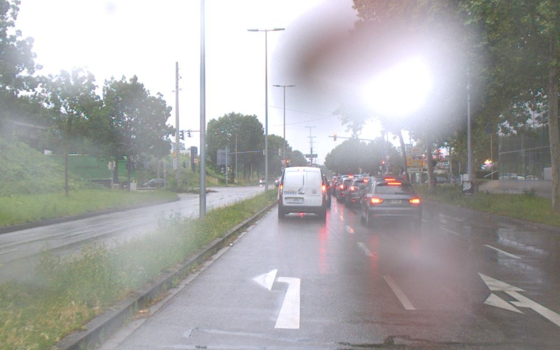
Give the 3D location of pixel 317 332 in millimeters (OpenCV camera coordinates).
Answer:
(363, 1445, 7227)

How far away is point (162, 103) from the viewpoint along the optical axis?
191 feet

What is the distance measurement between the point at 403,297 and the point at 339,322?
75.6 inches

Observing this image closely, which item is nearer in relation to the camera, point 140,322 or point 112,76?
point 140,322

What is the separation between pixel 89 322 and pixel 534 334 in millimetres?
4272

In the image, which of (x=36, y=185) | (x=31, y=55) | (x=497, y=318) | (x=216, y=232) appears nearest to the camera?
(x=497, y=318)

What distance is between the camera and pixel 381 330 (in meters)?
7.44

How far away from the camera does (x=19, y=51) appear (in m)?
28.3

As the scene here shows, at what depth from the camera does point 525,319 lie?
8.16 metres

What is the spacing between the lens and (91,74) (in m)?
44.7

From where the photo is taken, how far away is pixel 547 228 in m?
23.1

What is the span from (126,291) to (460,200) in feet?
105

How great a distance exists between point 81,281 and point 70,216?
77.3 feet

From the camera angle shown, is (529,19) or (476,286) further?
(529,19)

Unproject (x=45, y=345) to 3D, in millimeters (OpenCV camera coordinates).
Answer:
(-1719, 1190, 5498)

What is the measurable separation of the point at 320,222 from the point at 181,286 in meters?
16.6

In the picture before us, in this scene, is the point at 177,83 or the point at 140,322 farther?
the point at 177,83

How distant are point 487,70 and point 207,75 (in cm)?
1821

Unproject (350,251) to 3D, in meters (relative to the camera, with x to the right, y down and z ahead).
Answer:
(1.41, 1.47, 15.10)

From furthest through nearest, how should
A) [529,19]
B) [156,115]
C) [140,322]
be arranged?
[156,115]
[529,19]
[140,322]

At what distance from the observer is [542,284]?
35.7ft

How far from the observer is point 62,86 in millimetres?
43069

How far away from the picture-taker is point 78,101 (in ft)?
140
